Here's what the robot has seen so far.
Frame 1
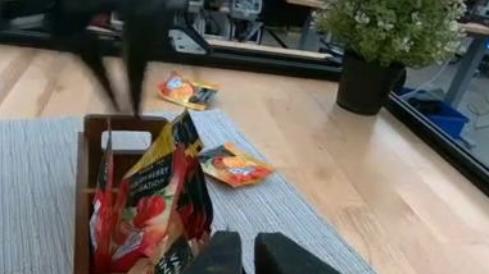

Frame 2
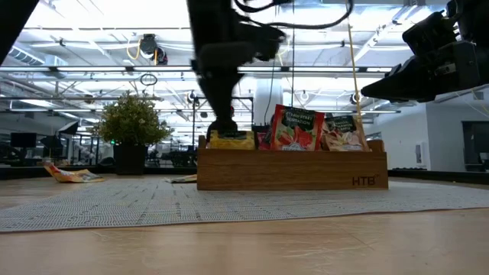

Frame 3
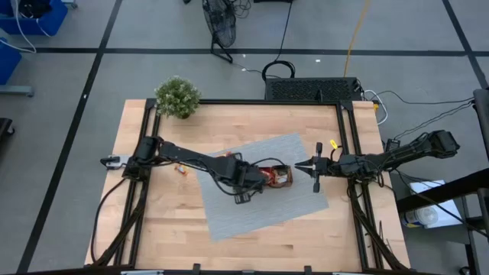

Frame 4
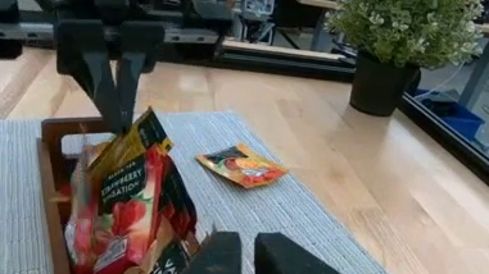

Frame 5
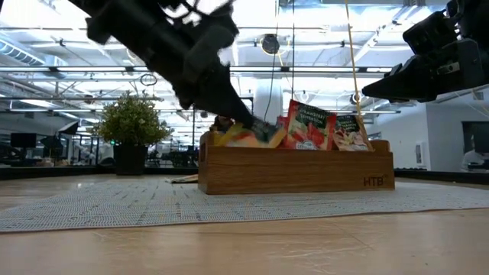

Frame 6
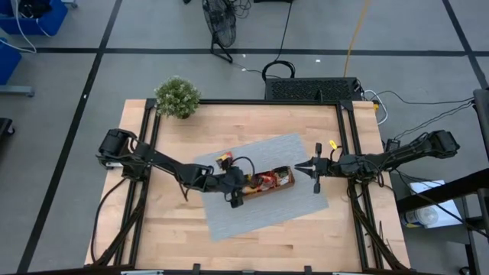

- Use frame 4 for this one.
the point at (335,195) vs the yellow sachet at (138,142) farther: The point at (335,195).
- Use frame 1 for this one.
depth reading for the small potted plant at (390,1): 54 centimeters.
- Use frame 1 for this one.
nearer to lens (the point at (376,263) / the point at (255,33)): The point at (376,263).
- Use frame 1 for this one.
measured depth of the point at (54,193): 33 centimeters.
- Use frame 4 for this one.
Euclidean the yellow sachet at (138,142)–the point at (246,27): 198 centimeters.
